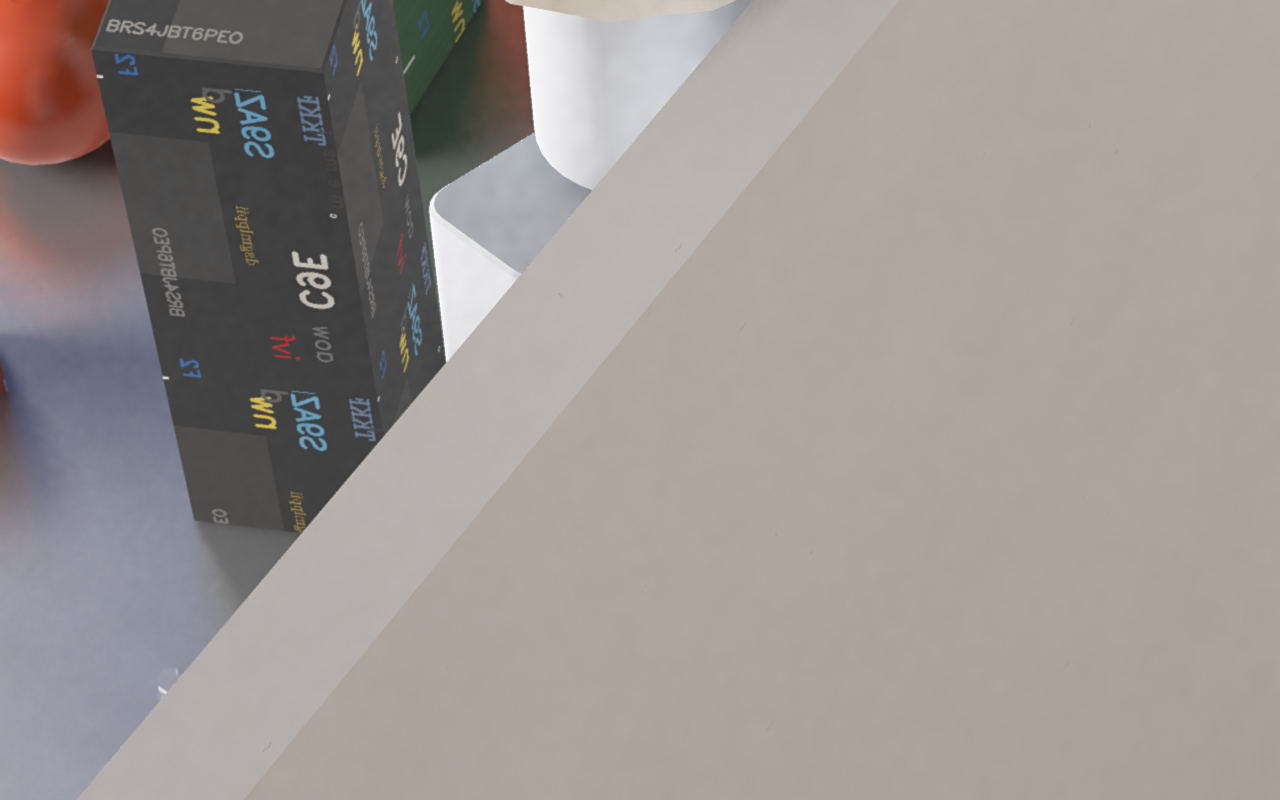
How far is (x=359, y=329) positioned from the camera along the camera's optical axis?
4.408 ft

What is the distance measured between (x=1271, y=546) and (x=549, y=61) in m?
0.321

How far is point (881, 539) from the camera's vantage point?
0.819 metres

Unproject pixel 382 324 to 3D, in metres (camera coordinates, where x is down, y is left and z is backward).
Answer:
(-0.022, 0.075, -1.363)

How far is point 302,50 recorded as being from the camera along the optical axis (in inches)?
49.84

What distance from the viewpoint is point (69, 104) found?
1.492 metres

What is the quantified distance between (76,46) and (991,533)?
2.235ft

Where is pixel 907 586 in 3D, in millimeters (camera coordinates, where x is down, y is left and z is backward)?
(34, -48, -840)

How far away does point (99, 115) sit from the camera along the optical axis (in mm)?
1501

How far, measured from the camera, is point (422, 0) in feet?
4.977

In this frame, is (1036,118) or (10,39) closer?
(1036,118)

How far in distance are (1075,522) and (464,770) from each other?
0.240 metres

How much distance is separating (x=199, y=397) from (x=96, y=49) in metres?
0.147

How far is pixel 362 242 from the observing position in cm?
132.7

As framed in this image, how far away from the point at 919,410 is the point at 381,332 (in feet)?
1.861

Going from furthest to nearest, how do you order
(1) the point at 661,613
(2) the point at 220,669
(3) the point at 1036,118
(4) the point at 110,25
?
(4) the point at 110,25, (3) the point at 1036,118, (1) the point at 661,613, (2) the point at 220,669

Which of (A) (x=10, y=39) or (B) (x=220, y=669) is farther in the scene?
(A) (x=10, y=39)

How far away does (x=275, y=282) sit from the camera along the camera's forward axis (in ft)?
4.378

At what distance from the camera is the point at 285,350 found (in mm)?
1358

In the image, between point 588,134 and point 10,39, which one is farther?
point 10,39

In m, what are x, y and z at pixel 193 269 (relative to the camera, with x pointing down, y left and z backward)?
(-0.037, 0.128, -1.337)

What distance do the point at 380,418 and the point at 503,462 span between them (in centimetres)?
70.2

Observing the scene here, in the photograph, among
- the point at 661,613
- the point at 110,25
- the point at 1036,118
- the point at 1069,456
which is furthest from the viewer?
the point at 110,25
